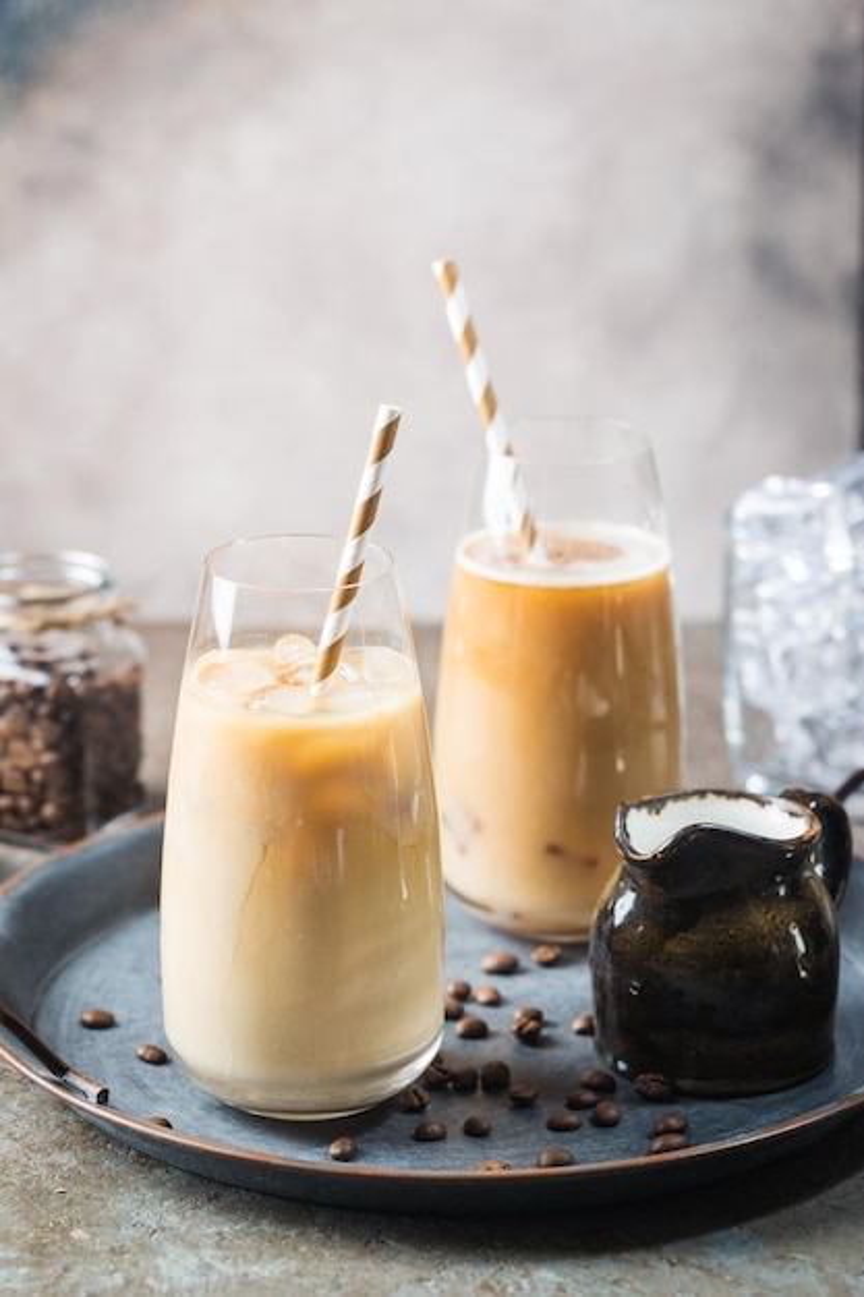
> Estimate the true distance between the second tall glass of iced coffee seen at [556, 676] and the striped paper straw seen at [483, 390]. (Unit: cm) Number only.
8.7
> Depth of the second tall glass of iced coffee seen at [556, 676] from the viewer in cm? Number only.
83.8
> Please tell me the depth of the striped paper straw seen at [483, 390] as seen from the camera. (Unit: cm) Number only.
82.4
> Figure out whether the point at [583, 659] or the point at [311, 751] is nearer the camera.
point at [311, 751]
